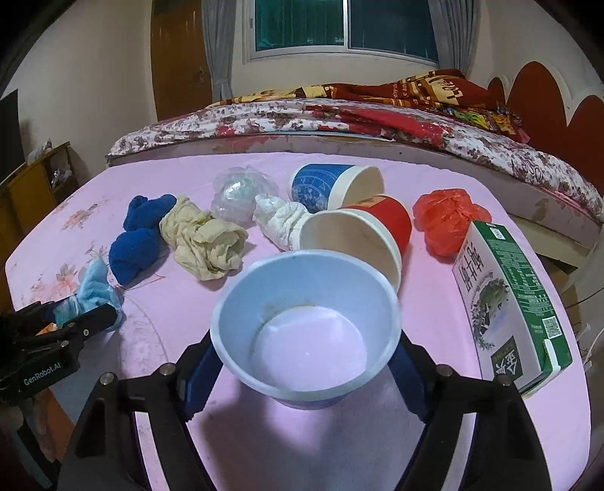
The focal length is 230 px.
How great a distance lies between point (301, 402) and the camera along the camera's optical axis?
0.071 meters

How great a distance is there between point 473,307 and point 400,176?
0.902 feet

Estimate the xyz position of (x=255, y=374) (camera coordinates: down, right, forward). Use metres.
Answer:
(0.061, -0.026, 0.112)

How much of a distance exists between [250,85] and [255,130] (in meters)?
1.669

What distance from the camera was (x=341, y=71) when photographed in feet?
4.466

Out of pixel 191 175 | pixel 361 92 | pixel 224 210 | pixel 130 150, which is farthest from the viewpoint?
pixel 361 92

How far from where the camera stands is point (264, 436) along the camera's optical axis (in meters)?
0.097

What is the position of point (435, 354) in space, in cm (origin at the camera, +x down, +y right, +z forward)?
(6.2, 8.7, 12.6)

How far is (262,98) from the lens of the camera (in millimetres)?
1046

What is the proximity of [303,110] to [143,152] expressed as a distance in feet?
1.765

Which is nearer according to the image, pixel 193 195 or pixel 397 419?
pixel 397 419

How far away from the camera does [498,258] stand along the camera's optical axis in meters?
0.113

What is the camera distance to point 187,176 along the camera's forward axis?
0.384m

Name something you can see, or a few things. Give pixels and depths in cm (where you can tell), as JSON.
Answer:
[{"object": "red cup", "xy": [362, 234], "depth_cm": 13.2}, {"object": "blue-printed cup", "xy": [332, 185], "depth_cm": 19.4}, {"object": "green-and-white carton", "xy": [510, 302]}, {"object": "red plastic bag", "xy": [446, 219], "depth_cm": 18.2}]

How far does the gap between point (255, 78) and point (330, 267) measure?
2.149 meters

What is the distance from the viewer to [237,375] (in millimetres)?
77

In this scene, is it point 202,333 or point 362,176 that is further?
point 362,176

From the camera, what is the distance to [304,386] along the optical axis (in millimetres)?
109
